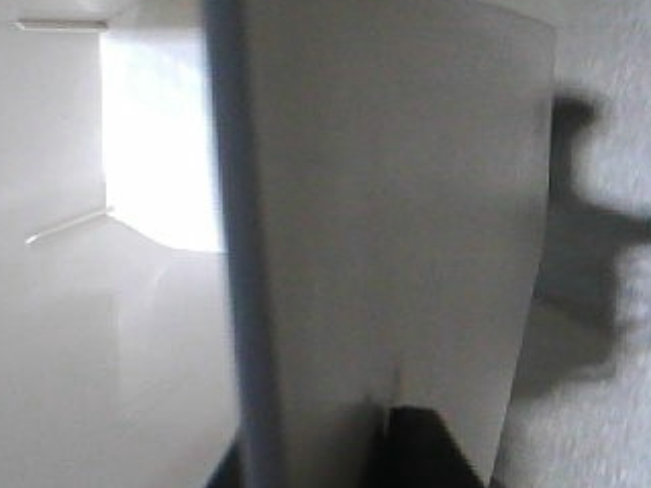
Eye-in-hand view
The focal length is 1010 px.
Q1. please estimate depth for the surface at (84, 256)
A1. 53.5 centimetres.

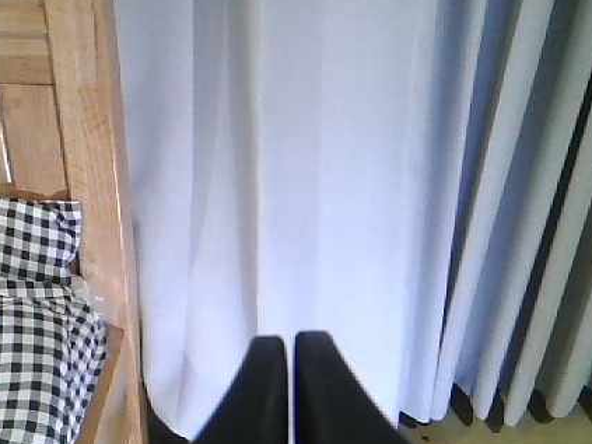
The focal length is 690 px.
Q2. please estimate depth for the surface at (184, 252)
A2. 98.9 centimetres.

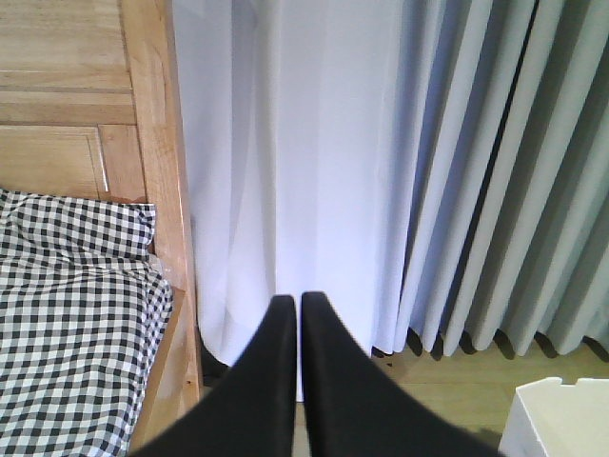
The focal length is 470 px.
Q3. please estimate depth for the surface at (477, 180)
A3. 106.4 centimetres.

